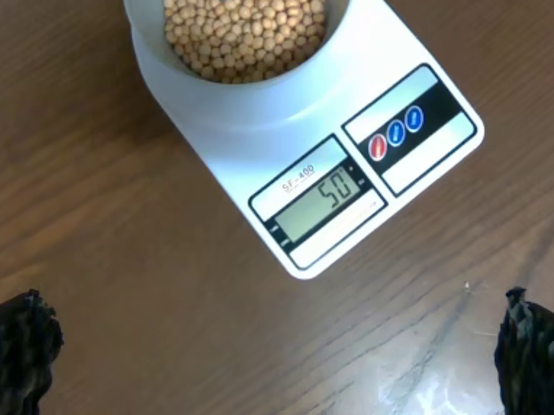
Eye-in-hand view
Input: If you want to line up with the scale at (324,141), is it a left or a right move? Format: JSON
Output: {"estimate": "right"}
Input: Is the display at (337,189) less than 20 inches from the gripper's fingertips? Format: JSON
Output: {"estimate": true}
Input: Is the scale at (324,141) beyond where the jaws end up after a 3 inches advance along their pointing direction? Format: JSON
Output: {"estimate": true}
